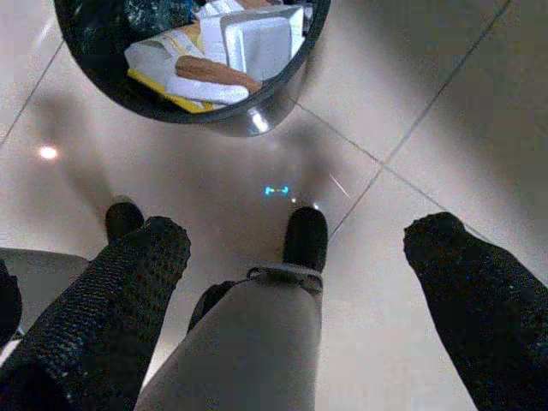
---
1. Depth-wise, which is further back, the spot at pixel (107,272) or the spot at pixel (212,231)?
The spot at pixel (212,231).
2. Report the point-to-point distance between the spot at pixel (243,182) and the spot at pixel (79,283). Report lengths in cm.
51.4 centimeters.
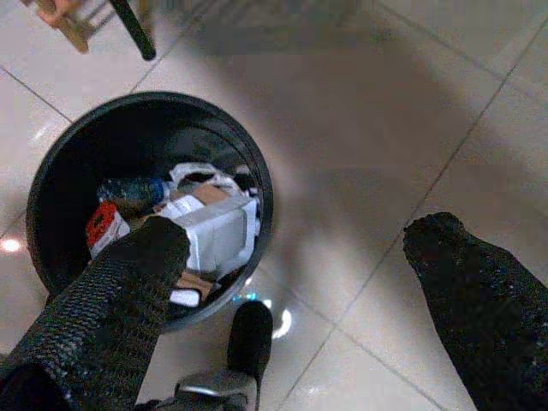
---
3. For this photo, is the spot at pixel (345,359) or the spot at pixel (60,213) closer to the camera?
The spot at pixel (60,213).
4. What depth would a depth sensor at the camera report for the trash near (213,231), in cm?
41.4 centimeters.
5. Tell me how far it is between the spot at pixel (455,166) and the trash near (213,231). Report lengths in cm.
43.9 centimeters.
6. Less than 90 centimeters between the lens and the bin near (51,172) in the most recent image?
Yes.
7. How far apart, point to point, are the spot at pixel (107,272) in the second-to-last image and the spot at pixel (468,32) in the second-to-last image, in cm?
61.2 centimeters.
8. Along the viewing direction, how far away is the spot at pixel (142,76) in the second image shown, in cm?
62.4 centimeters.
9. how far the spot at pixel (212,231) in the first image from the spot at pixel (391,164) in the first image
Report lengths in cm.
31.6 centimeters.
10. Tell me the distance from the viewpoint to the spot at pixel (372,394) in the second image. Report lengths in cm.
56.4 centimeters.
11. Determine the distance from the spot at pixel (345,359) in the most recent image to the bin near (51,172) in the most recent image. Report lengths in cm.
50.8 centimeters.
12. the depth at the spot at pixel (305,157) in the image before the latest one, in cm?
56.9 centimeters.
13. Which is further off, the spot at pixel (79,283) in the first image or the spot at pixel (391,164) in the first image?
The spot at pixel (391,164) in the first image.
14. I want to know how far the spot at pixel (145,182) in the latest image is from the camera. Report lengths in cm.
49.1 centimeters.
